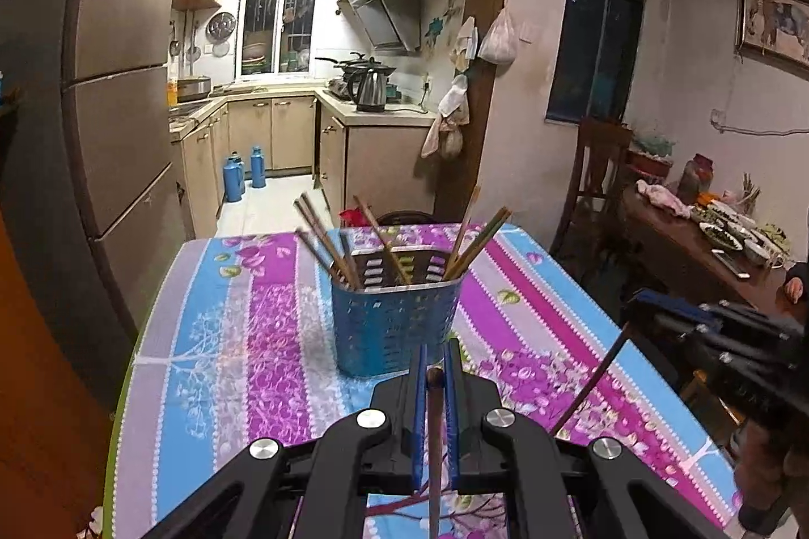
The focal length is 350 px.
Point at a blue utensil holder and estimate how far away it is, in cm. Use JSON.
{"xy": [381, 321], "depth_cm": 36.8}
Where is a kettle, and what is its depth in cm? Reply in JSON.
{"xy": [369, 98], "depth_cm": 163.9}
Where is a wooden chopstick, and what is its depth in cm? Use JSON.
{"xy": [394, 259], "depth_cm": 40.8}
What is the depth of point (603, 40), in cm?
160.9
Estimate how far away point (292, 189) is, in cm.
271.9
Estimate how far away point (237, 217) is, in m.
2.233
